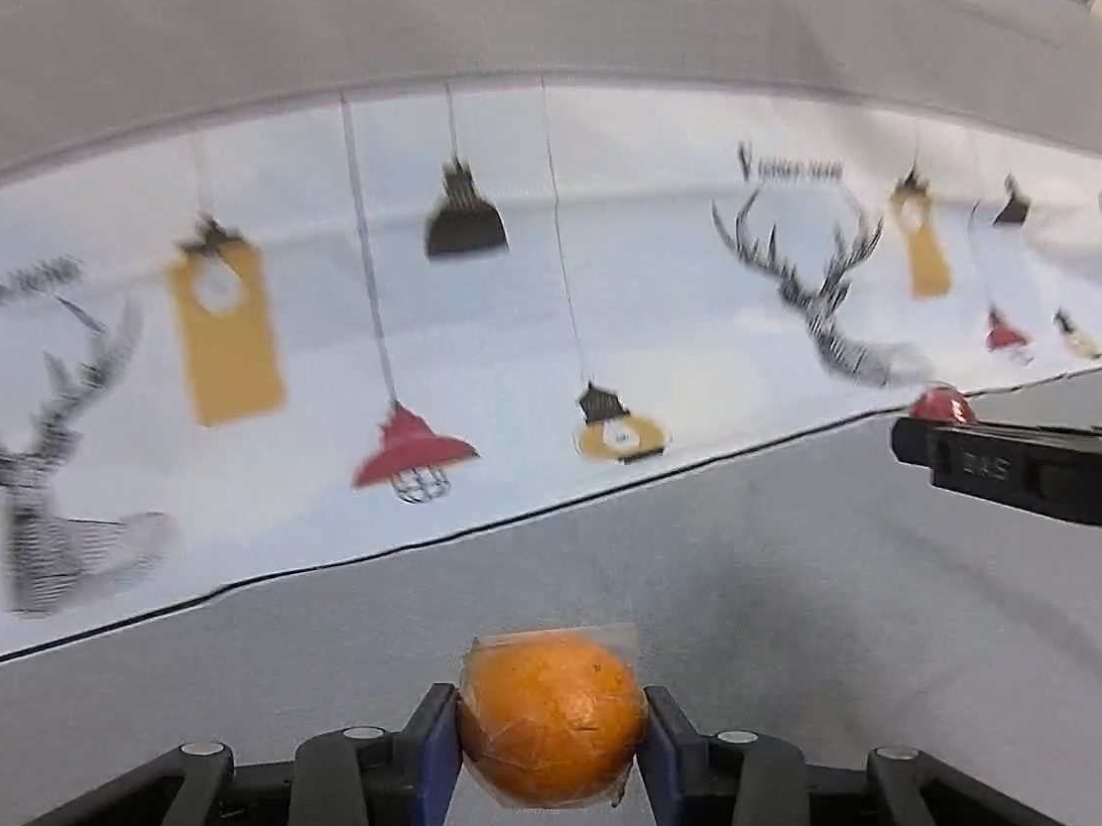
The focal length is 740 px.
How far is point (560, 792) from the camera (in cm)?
12.3
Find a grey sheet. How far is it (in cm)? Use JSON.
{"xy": [814, 598], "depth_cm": 39.6}
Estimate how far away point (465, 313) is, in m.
0.483
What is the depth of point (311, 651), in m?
0.356
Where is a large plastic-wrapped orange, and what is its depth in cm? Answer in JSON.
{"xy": [555, 710], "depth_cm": 12.5}
